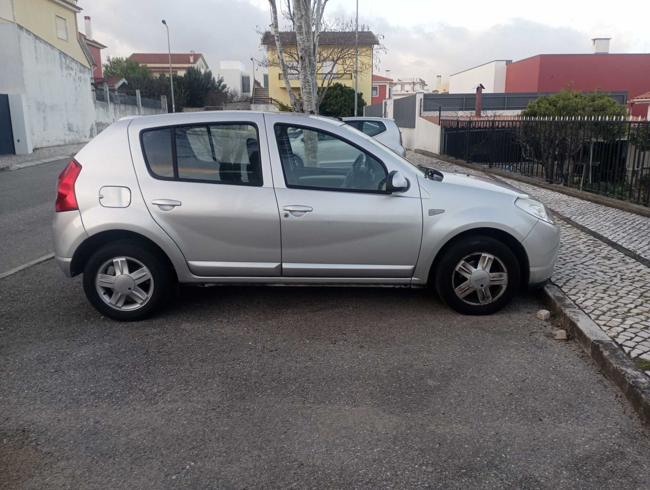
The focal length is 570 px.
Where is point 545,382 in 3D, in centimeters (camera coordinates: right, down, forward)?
(147, 92, 382)

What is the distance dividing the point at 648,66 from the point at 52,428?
53.8 m

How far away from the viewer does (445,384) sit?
12.4 feet

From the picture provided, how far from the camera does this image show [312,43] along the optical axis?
1102 cm

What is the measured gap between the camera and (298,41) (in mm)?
10328

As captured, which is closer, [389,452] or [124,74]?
[389,452]

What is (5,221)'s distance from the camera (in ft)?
31.0

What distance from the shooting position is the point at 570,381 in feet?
12.6

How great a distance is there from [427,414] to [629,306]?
99.8 inches

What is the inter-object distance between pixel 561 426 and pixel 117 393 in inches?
107

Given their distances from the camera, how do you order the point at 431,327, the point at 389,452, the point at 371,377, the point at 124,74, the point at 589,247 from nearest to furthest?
the point at 389,452
the point at 371,377
the point at 431,327
the point at 589,247
the point at 124,74

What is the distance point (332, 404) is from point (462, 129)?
57.0 ft

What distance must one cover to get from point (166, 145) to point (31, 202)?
8086mm

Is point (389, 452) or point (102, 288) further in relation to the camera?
point (102, 288)

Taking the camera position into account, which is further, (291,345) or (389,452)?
(291,345)

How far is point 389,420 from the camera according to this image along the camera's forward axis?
3.34m

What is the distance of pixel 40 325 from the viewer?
4820 mm

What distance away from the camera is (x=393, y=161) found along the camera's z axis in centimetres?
491

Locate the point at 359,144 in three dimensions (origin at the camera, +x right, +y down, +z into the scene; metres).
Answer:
(0.29, -0.86, 4.90)

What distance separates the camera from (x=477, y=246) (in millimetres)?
4809

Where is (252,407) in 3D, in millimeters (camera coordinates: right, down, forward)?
(-447, 992, 3510)

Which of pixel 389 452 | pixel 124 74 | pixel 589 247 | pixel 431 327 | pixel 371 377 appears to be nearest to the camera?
pixel 389 452

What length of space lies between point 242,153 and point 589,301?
3.30 metres
